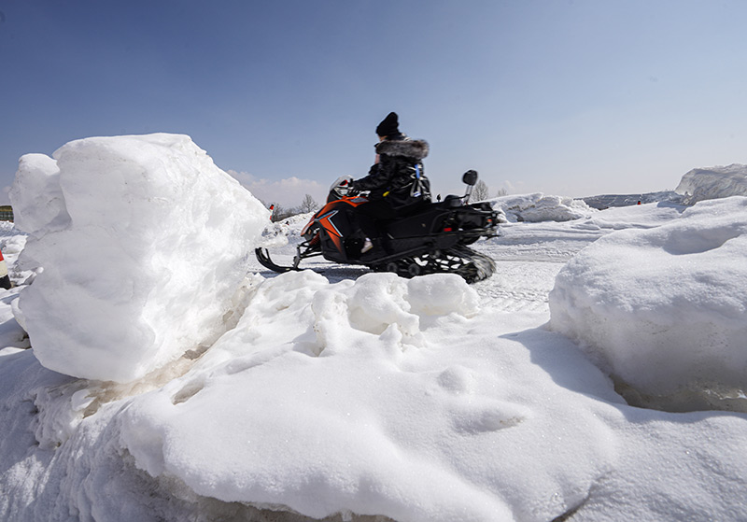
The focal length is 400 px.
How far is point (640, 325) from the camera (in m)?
1.748
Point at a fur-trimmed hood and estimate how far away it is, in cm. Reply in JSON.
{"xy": [403, 148], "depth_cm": 436.6}
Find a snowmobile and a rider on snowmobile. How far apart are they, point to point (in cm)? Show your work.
Snowmobile: at (401, 237), depth ~ 442.3 cm
Rider on snowmobile: at (391, 179), depth ~ 442.7 cm
Difference across the image ~ 64.4 cm
Depth difference = 442.7 - 442.3 = 0.4 cm
Total distance = sqrt(difference across the image**2 + depth difference**2) = sqrt(64.4**2 + 0.4**2) = 64.4 cm
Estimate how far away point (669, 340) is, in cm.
172.2
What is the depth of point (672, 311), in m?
1.690
